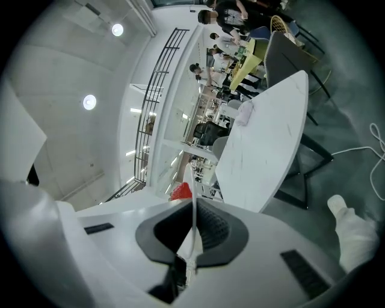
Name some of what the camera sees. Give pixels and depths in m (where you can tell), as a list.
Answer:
- strawberry [180, 191]
- tabletop [264, 144]: 0.337 m

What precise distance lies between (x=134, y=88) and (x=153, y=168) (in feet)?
15.01

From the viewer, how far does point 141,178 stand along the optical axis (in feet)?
15.01

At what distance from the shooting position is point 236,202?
40.0 cm

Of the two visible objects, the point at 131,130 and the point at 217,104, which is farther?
the point at 131,130

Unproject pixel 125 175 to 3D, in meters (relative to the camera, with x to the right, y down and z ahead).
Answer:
(-5.056, 1.548, 5.722)

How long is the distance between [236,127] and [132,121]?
6.29 m

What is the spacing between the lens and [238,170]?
0.50 m

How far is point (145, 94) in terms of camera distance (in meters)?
3.19

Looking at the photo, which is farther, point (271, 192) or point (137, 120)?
point (137, 120)

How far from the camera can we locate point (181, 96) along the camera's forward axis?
3.66 meters

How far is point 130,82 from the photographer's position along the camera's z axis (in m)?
3.20

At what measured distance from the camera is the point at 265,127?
35.4cm

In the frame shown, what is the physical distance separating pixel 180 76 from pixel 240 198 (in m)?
4.02

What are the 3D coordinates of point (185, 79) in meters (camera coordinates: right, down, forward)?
(-0.385, -3.232, 3.281)

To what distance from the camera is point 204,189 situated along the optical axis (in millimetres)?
1337

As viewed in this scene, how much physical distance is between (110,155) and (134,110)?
3012 mm

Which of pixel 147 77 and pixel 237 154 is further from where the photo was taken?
pixel 147 77
